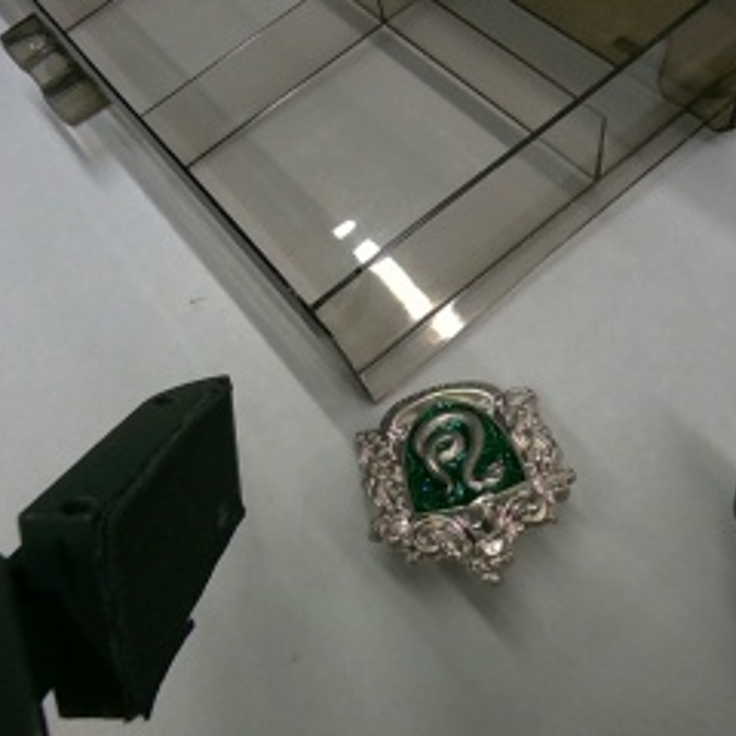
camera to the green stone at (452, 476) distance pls About 10.7 cm
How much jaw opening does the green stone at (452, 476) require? About 1.8 cm
